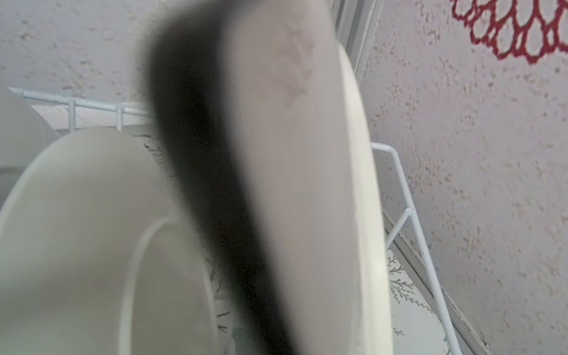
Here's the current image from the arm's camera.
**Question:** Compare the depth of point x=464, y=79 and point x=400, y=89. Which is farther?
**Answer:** point x=400, y=89

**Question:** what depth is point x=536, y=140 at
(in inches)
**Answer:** 12.4 inches

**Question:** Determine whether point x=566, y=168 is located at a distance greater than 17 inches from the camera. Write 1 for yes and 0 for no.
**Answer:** 0

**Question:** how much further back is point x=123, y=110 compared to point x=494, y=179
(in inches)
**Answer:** 5.1 inches

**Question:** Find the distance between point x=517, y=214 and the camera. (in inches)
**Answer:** 13.3 inches

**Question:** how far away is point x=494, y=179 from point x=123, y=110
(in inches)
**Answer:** 14.8 inches

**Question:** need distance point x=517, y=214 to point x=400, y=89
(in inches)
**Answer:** 7.3 inches

